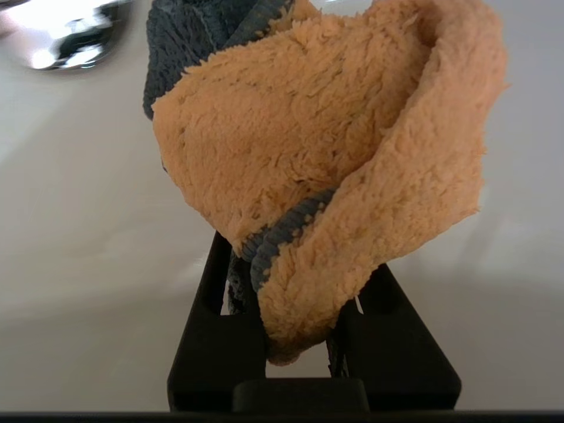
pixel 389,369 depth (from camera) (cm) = 7.1
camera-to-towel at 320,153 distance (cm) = 7.9
